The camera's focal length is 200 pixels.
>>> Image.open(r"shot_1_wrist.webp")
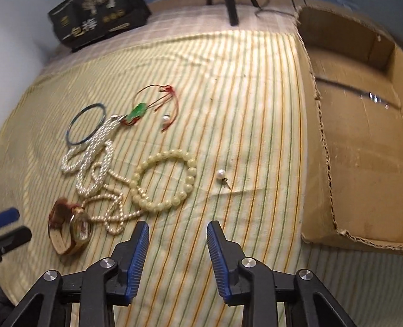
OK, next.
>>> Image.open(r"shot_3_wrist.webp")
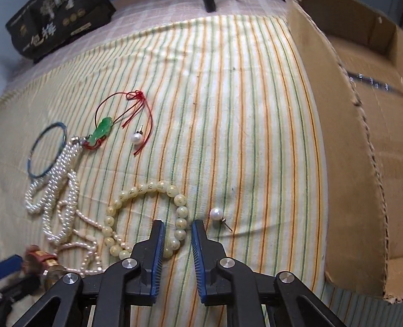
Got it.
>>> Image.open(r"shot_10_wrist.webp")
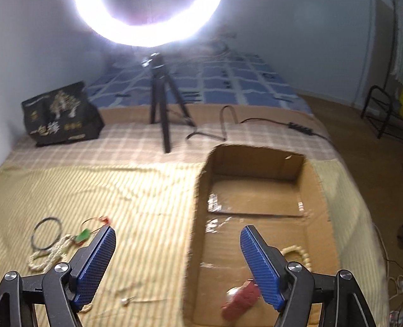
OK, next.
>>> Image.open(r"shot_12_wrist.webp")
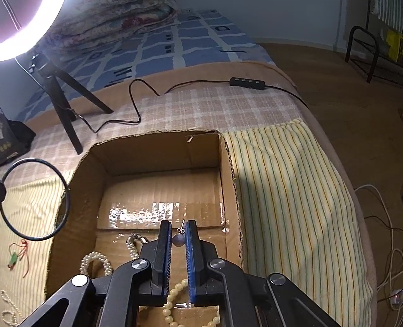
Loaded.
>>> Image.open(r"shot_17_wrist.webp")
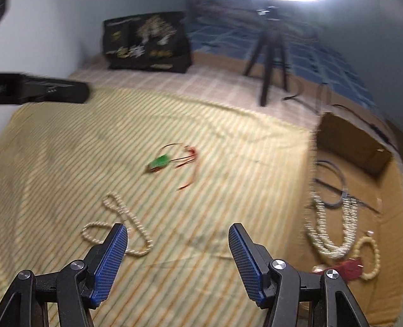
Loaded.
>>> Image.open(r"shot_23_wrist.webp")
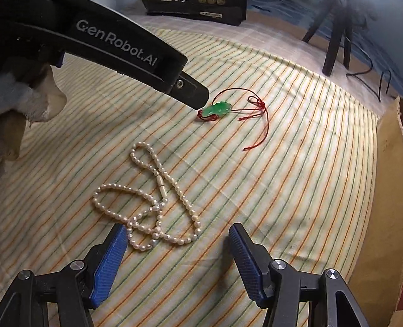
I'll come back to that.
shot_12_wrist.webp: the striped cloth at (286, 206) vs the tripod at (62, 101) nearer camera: the striped cloth
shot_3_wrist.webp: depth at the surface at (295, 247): 10.2 centimetres
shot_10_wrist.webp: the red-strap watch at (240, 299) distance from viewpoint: 14.5 centimetres
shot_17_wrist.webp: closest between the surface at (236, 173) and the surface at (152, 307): the surface at (152, 307)
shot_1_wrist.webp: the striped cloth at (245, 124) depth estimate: 17.6 centimetres
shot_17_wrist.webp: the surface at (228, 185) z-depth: 22.9 centimetres
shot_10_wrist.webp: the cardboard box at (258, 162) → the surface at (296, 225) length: 12.0 centimetres
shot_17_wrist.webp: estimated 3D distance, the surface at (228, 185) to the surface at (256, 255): 14.9 centimetres
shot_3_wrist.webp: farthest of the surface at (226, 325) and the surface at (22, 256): the surface at (22, 256)
